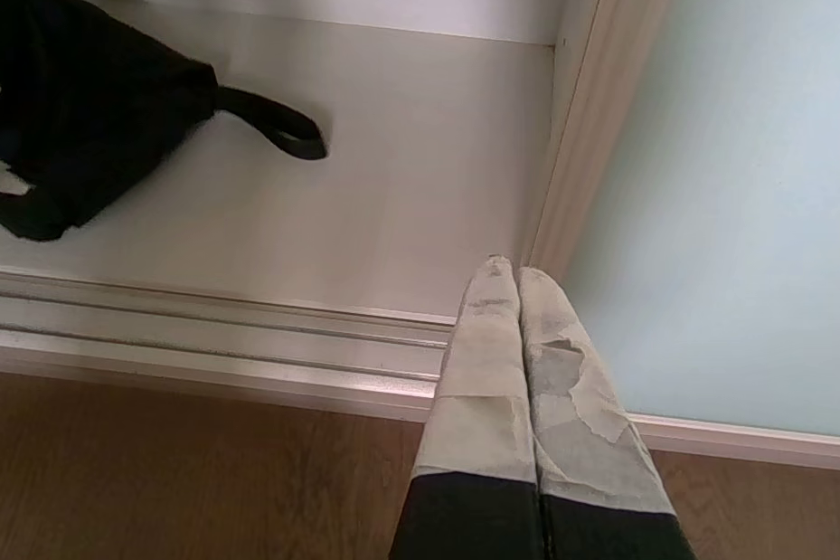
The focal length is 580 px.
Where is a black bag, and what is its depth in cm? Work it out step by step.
Position in the image: (77, 104)
Opposite edges: (30, 240), (135, 29)
Apparent size = √((135 - 30)² + (240 - 29)²) = 236 px
Real size ≈ 29.2 cm
Depth = focal length × real size / apparent size = 580 × 29.2 / 236 = 71.8 cm
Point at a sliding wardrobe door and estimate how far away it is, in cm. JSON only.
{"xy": [827, 213], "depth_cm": 28.8}
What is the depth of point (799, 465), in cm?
70.5
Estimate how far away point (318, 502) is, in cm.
65.8
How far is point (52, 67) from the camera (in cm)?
67.3
